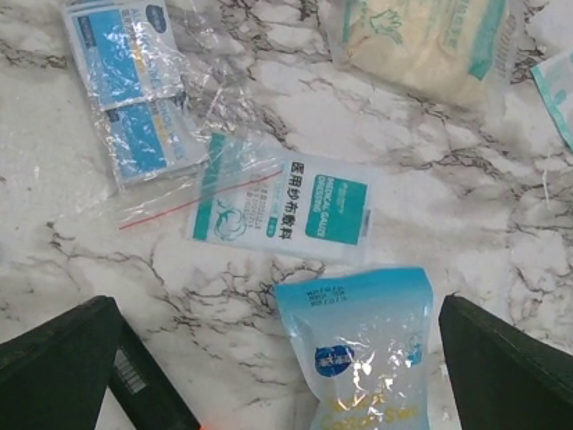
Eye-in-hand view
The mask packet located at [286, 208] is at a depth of 30.6 cm.
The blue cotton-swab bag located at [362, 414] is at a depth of 28.2 cm.
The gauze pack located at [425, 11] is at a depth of 31.4 cm.
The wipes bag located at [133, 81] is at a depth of 28.1 cm.
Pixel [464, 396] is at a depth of 12.7 cm.
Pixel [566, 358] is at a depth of 9.6 cm.
